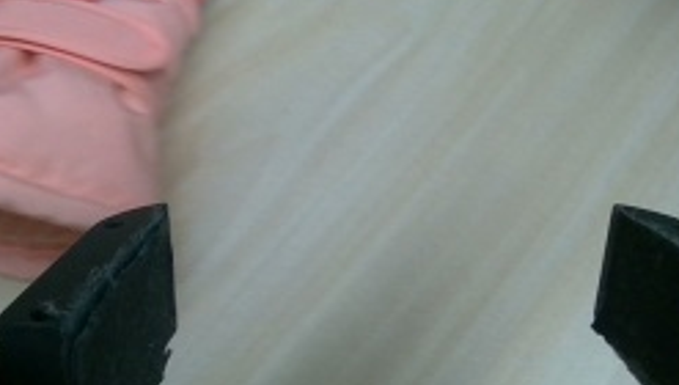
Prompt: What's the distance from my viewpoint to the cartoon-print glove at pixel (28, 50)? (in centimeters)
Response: It's 15.7 cm away.

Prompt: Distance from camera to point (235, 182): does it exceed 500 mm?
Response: nope

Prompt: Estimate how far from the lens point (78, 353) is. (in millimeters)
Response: Roughly 66 mm.

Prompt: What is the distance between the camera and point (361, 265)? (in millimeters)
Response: About 187 mm from the camera.

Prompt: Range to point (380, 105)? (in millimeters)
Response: Around 214 mm.

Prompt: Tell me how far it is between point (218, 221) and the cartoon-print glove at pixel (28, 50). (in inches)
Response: About 2.8 in.

